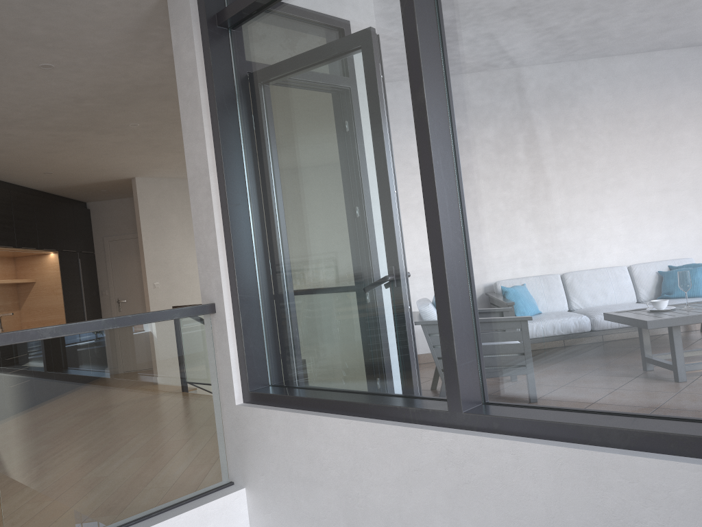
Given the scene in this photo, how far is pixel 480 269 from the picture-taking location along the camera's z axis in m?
2.12

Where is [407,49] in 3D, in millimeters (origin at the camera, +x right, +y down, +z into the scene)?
(197, -742, 2113)

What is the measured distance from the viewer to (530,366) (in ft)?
6.60

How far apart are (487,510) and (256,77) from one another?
6.99ft

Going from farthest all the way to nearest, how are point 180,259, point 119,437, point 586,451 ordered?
point 180,259 > point 119,437 > point 586,451

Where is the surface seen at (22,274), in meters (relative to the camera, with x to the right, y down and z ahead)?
(-4.45, 0.14, 8.24)

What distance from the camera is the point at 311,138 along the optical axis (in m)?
2.67

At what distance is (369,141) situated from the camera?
7.99 feet

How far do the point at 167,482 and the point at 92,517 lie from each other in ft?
1.13

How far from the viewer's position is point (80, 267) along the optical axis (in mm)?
8858

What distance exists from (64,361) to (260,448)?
944 mm

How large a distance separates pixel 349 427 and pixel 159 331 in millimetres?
1025

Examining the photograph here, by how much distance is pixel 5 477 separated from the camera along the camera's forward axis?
2.30 m

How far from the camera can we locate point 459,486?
2042 millimetres

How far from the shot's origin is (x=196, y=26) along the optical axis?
297cm

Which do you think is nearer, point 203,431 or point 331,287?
point 331,287

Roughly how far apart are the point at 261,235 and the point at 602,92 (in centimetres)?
171

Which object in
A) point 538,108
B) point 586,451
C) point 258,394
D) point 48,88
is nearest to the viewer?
point 586,451

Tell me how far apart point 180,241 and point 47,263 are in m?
1.82

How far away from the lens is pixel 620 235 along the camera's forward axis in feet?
5.83

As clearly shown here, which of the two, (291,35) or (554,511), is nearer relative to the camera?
(554,511)

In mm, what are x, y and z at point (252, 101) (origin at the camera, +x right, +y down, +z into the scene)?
(-476, -785, 2942)

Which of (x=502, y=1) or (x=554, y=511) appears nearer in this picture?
(x=554, y=511)
